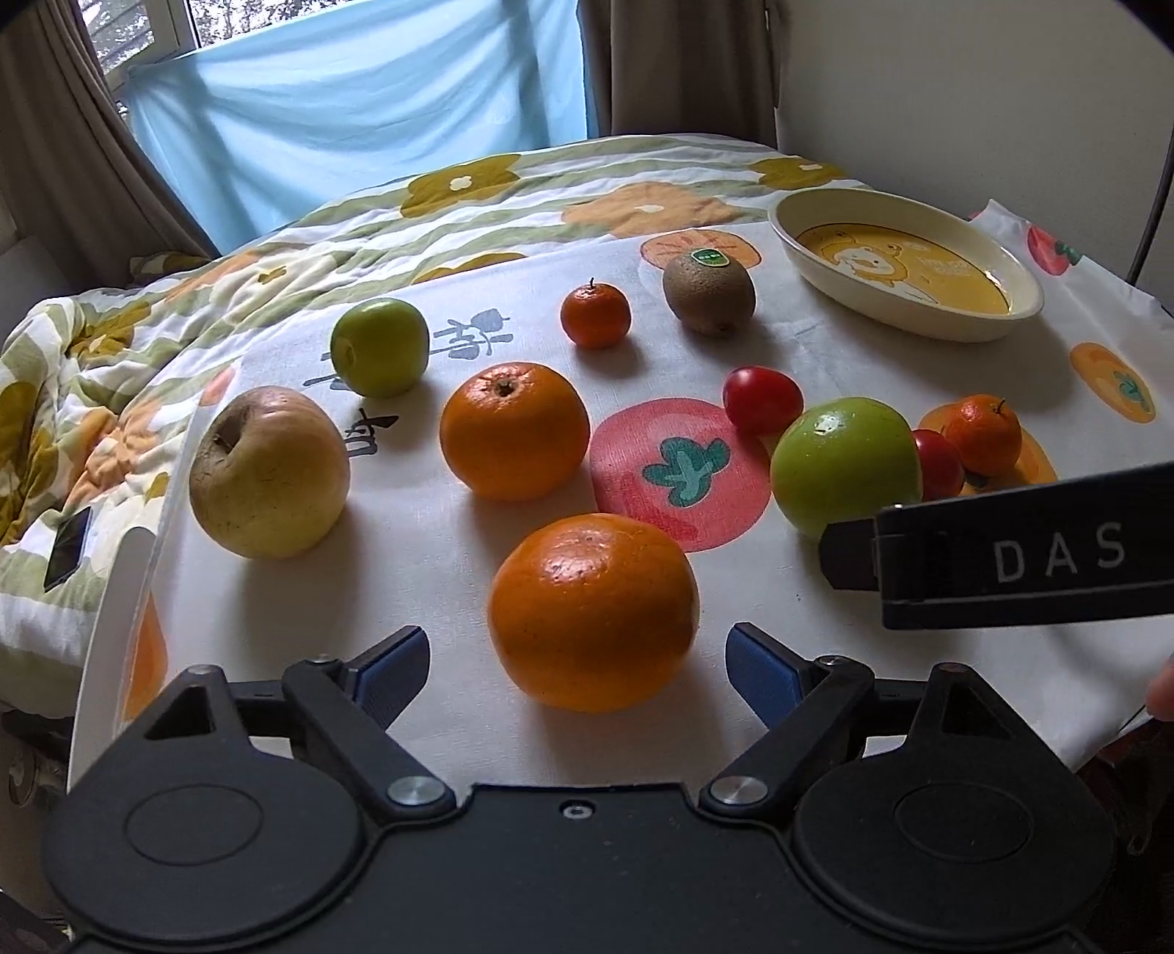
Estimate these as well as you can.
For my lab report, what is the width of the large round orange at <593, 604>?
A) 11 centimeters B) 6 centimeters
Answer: B
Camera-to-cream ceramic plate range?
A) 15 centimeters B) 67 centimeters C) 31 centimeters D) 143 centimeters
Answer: C
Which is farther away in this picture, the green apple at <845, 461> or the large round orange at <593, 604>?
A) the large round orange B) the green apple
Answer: B
